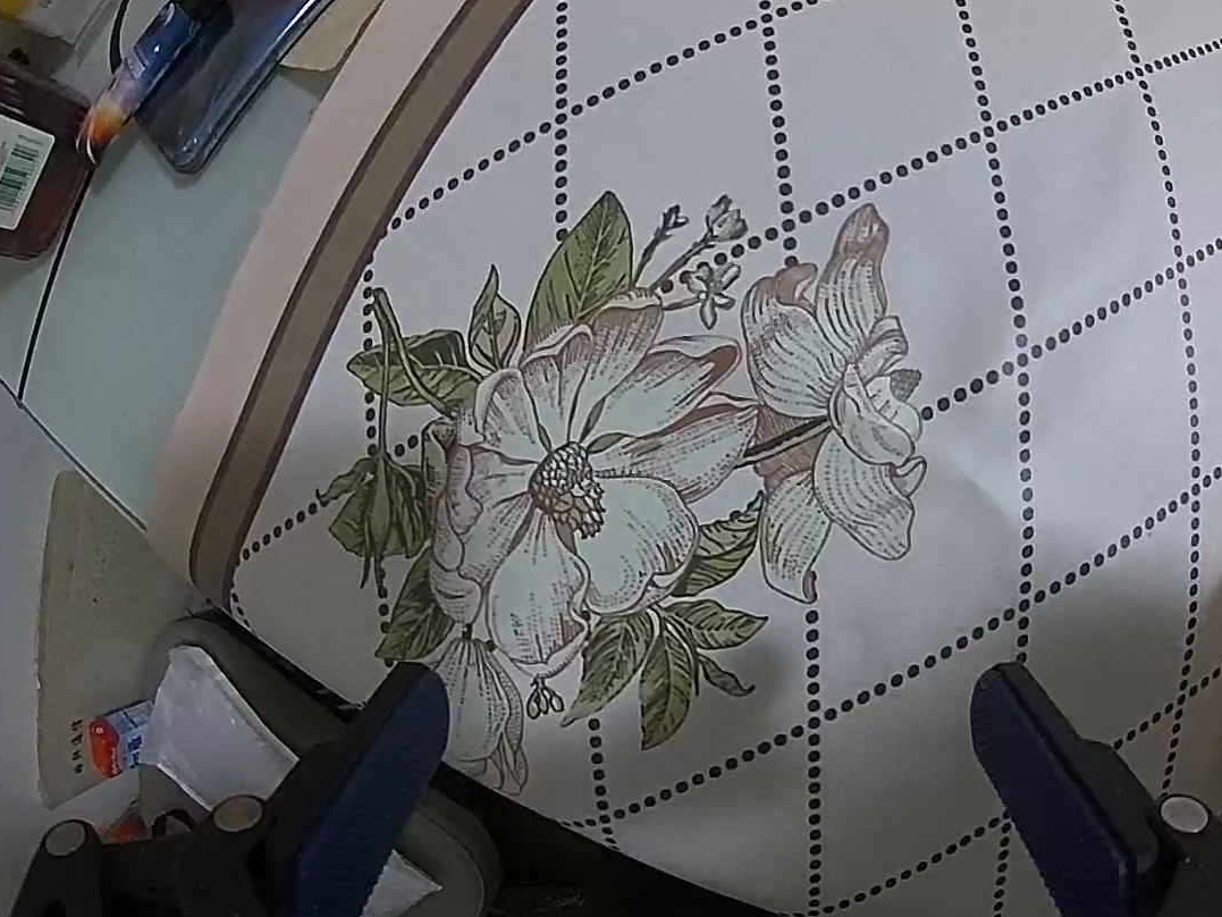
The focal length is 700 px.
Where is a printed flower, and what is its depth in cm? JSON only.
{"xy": [824, 342], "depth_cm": 16.4}
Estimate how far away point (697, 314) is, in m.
0.165
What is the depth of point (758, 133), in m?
0.163
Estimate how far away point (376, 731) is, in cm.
8.9
